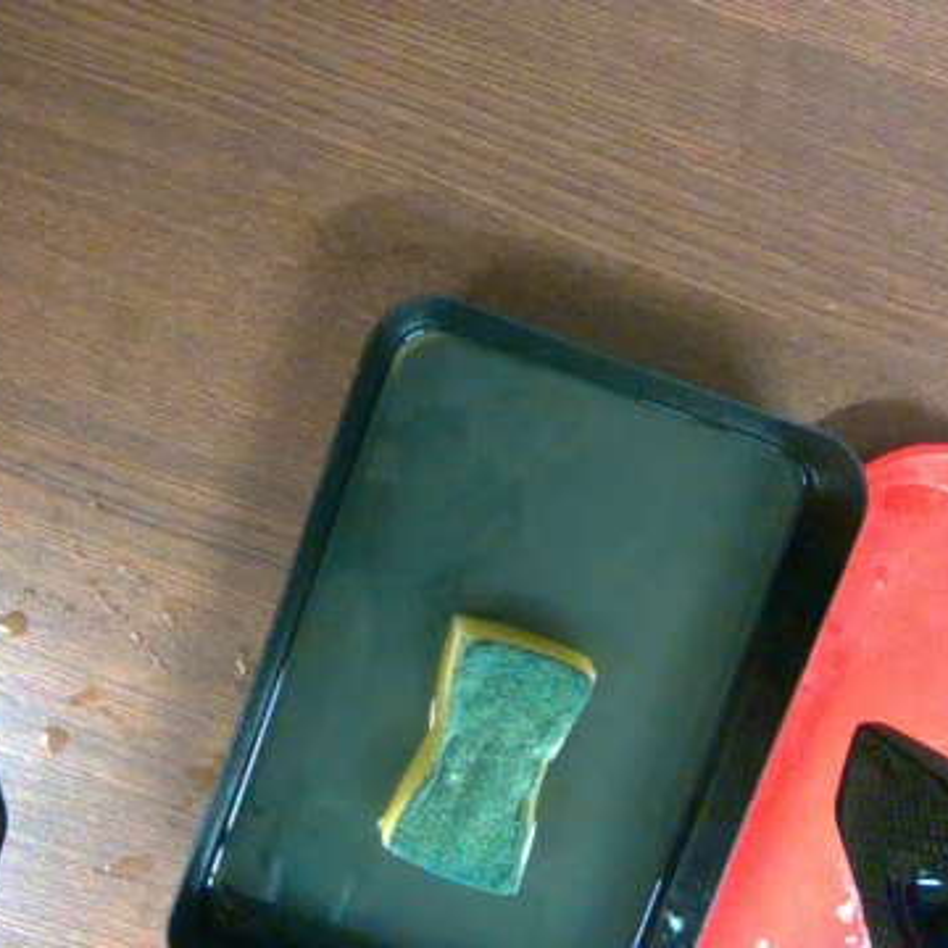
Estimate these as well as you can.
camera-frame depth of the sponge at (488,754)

approximately 32.4 cm

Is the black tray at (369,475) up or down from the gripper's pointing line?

down

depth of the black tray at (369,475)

approximately 34.2 cm

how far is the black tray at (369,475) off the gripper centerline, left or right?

2.3 cm to the left

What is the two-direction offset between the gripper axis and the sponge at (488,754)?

2.3 cm to the right and 16.5 cm down

